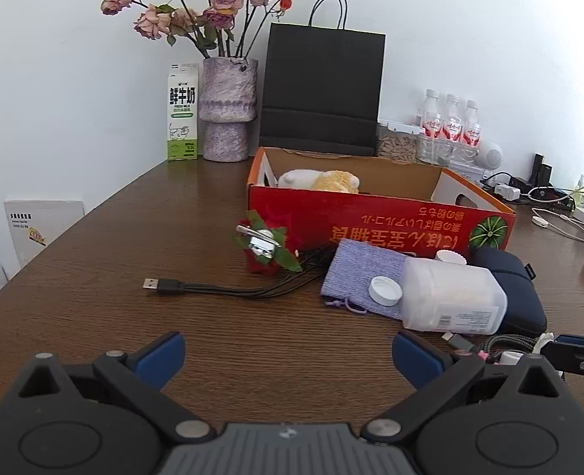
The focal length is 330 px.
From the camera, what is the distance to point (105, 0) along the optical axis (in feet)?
1.533

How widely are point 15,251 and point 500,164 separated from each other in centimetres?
172.2

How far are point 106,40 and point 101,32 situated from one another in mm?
37

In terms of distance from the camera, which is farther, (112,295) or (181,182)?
(181,182)

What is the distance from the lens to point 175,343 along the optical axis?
121 millimetres

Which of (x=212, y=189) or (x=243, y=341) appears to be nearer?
(x=243, y=341)

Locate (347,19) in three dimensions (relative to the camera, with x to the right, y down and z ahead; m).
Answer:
(0.139, -0.544, 0.676)

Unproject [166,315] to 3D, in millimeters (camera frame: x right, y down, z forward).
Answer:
(-102, 63, 246)

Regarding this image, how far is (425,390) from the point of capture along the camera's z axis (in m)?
0.072

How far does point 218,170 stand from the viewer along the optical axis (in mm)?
657

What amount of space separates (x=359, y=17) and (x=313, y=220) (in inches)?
25.52

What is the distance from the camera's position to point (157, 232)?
0.379 m

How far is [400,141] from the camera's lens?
698 millimetres

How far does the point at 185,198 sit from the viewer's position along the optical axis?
19.61 inches

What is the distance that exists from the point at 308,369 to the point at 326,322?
0.054 m

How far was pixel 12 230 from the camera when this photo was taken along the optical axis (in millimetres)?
926

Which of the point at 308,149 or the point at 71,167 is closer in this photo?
the point at 308,149

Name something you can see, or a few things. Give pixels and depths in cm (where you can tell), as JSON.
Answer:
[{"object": "red flower clip", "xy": [266, 244], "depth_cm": 29.3}, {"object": "milk carton", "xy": [183, 118], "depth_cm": 69.7}, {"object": "black USB cable", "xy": [205, 286]}, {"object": "purple cloth pouch", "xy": [362, 266], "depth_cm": 30.4}, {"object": "black paper bag", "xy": [323, 91], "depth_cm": 65.9}]
